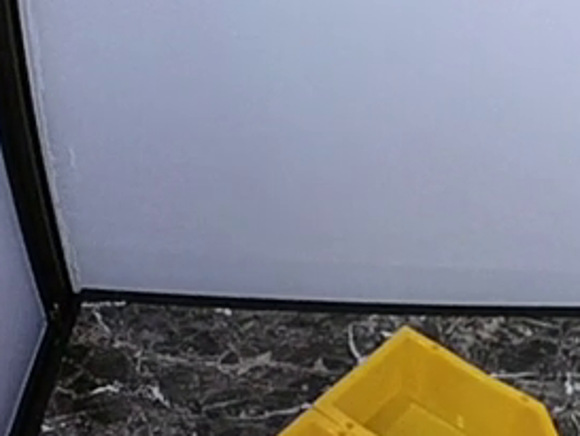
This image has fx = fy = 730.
**Question:** Less than 0.5 metres between the lens and pixel (88, 334)?
[A] No
[B] Yes
**Answer:** A

**Question:** Range to pixel (81, 54)?
[A] 1.167 metres
[B] 0.325 metres
[C] 2.209 metres
[D] 0.616 metres
**Answer:** D

**Question:** At what distance from the camera does pixel (572, 103) appear?
[A] 0.280 metres
[B] 0.616 metres
[C] 0.913 metres
[D] 0.415 metres
**Answer:** B

**Question:** distance pixel (81, 386) and pixel (88, 334)
[A] 0.019 metres
[B] 0.035 metres
[C] 0.064 metres
**Answer:** C

**Question:** Which of pixel (32, 286) and pixel (217, 18) is the camera farther from?
[A] pixel (217, 18)
[B] pixel (32, 286)
**Answer:** B

**Question:** How far off is pixel (262, 334) from whoever took this picture?
[A] 1.211 metres
[B] 0.715 metres
**Answer:** B

**Question:** Estimate the distance from the camera to pixel (81, 386).
[A] 0.660 metres
[B] 1.271 metres
[C] 2.449 metres
**Answer:** A

**Question:** Can you estimate how far pixel (262, 334) is from pixel (217, 18)?
[A] 0.052 metres
[B] 0.307 metres
[C] 0.094 metres
[D] 0.169 metres
**Answer:** B

